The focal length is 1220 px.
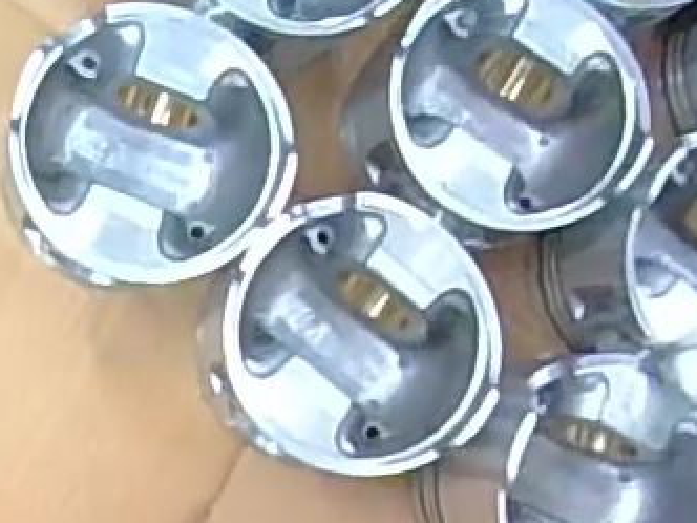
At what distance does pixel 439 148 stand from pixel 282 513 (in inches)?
7.20

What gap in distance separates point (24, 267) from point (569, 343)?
25.9 cm

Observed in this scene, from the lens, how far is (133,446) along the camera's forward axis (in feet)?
1.809

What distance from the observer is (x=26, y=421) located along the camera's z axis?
21.32 inches

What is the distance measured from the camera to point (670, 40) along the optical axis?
61.7cm

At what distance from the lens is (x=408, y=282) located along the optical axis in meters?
0.509

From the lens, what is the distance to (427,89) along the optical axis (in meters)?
0.570

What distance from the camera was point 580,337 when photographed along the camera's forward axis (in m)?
0.584

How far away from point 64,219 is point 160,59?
7.6 centimetres

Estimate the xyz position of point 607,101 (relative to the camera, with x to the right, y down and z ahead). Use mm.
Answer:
(111, -70, 547)

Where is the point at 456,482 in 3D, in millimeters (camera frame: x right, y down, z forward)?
(46, 97, 555)

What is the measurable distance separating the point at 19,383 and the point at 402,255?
182mm

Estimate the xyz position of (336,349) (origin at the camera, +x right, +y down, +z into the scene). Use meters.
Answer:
(-0.006, 0.039, 0.551)

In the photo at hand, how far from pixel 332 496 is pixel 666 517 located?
14.6 cm

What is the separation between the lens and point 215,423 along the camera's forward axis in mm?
559

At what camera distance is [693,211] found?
60.2cm

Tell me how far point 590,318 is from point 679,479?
7.9 centimetres

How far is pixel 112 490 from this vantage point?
0.548 metres

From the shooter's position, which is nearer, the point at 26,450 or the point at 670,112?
the point at 26,450
